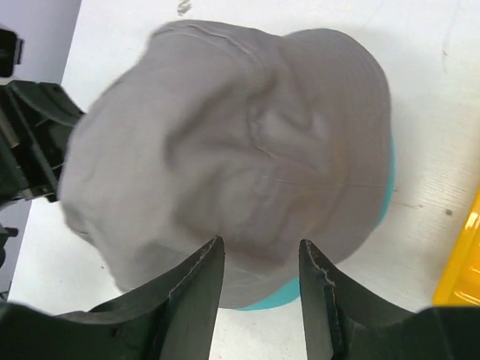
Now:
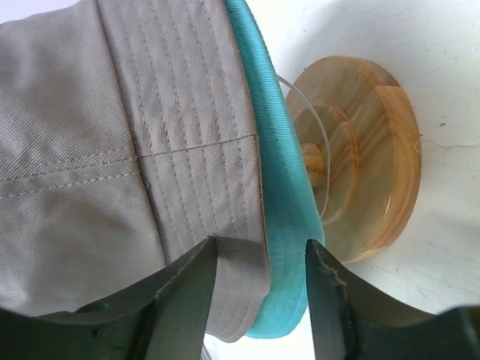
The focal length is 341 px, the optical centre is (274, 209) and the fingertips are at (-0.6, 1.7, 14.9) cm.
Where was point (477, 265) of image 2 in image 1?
[401, 266]
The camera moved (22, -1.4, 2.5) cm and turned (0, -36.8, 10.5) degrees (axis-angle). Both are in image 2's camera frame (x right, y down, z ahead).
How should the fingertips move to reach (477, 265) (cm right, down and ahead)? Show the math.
Same point in image 1: (401, 266)
Lens distortion: small
Corrected for the turn = (401, 266) rotated by (0, 36.8, -10.5) degrees = (822, 236)
Parallax in x = 822 - 477 = 345 px
Pixels from centre = 822 - 274 = 548 px
Depth = (focal length * move right - pixels from centre * move ahead) / parallax = (341 * 22 - 548 * 2.5) / 345 = (7502 - 1370) / 345 = 6132 / 345 = 17.8 cm
Right of the camera = (x - centre x) * depth / focal length = (477 - 274) * 17.8 / 341 = 10.6 cm
Down from the camera = (y - centre y) * depth / focal length = (265 - 209) * 17.8 / 341 = 2.9 cm
From the fingertips = (right, down, depth) - fingertips = (10.6, 2.9, 17.8) - (-0.6, 1.7, 14.9) = (11.2, 1.2, 2.9) cm
Between the fingers? no
